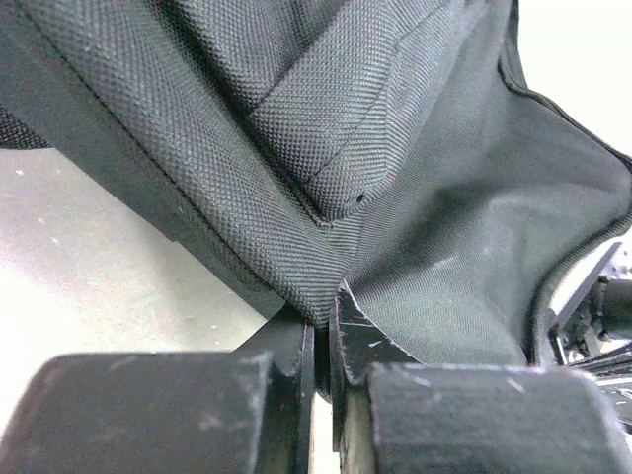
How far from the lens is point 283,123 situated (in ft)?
0.355

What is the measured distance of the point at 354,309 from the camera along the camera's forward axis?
10.8 cm

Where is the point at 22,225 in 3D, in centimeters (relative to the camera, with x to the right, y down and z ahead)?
(-11.0, -0.4, 14.0)

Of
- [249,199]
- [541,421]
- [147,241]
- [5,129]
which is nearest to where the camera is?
[541,421]

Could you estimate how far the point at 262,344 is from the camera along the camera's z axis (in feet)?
0.275

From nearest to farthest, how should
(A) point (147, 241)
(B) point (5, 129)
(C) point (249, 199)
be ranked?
(C) point (249, 199), (B) point (5, 129), (A) point (147, 241)

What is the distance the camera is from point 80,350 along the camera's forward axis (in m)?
0.150

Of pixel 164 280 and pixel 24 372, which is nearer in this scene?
pixel 24 372

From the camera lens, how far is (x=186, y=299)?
174 millimetres

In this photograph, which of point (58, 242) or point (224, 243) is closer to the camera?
point (224, 243)

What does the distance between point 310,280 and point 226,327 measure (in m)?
0.094

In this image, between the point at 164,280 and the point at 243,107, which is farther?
the point at 164,280

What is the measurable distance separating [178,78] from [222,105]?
0.014 metres

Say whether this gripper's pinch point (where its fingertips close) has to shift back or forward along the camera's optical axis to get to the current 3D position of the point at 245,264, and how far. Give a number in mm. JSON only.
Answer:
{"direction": "back", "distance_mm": 49}

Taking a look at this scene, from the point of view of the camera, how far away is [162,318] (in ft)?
0.550

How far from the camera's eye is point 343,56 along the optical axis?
0.386 ft

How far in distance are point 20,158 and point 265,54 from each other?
10.3 cm

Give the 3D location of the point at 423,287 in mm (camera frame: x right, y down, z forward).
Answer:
(51, 25, 195)

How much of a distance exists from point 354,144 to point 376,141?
0.012m

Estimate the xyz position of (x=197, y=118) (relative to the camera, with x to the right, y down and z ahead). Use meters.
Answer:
(-0.029, -0.029, 0.092)

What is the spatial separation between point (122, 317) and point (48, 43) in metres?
0.114

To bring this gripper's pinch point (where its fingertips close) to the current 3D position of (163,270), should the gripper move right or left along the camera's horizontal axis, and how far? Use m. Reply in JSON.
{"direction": "left", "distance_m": 0.070}

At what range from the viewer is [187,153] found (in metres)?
0.087

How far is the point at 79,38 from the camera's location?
0.075 meters

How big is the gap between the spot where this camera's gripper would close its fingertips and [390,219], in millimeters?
69

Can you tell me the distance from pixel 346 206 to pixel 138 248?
0.310 feet

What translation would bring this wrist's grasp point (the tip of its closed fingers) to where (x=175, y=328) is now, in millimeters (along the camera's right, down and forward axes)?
(-66, 21, 21)
